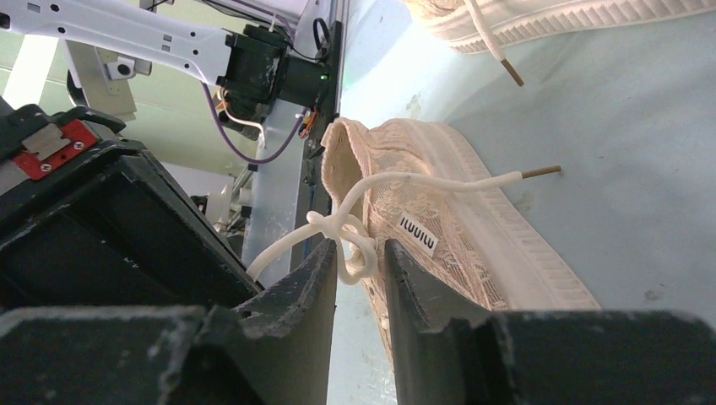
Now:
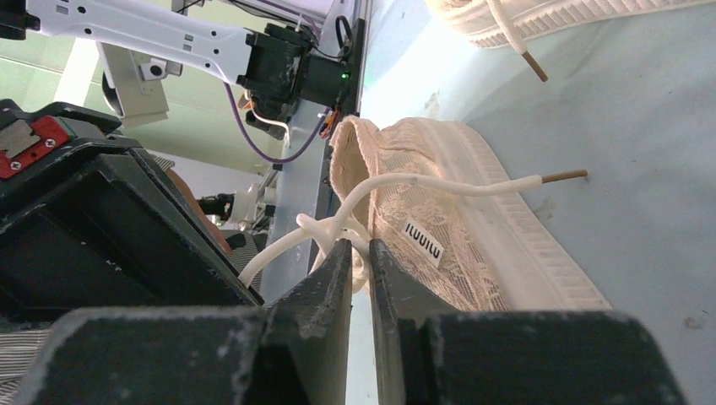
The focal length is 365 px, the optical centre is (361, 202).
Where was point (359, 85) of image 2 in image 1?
[338, 86]
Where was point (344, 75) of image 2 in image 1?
[322, 76]
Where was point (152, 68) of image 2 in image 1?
[119, 67]
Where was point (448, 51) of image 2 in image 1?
[428, 56]
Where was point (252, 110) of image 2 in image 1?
[225, 111]
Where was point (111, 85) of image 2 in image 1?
[77, 85]
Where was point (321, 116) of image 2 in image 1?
[298, 116]
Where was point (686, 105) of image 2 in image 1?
[643, 108]
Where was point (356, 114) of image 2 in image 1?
[337, 114]
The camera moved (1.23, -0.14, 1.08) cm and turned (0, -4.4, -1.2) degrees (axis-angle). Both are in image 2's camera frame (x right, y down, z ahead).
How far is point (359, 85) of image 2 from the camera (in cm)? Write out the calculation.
Match in image 1: (338, 86)
Lens distortion: small
Without the rotation = (338, 86) rotated by (0, 4.4, 1.2) degrees = (368, 86)
Disparity in x = 368 - 359 = 9 px, too small to triangulate
Estimated depth ~ 48.3 cm
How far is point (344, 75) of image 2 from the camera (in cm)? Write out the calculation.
Match in image 1: (322, 76)
Lens distortion: small
Without the rotation = (322, 76) rotated by (0, 4.4, 1.2) degrees = (353, 76)
Disparity in x = 353 - 344 = 9 px, too small to triangulate
Estimated depth ~ 48.9 cm
